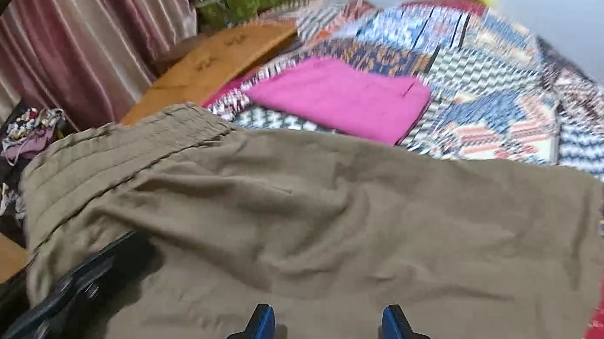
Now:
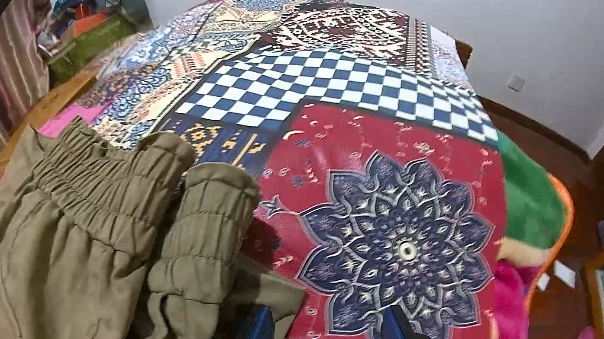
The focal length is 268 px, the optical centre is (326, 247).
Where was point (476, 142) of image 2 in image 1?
out of view
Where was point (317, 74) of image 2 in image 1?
[602, 163]
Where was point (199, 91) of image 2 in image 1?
[561, 150]
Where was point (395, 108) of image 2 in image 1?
out of view
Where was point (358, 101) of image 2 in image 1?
out of view
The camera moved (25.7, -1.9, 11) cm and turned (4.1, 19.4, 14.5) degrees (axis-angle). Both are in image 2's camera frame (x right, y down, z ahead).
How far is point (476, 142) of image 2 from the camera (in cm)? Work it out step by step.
In image 1: out of view, so can't triangulate
Depth by eye ~ 17.8 cm
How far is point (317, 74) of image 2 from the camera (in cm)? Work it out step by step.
In image 1: (602, 163)
Lens distortion: too large to triangulate
Depth by eye ~ 20.6 cm
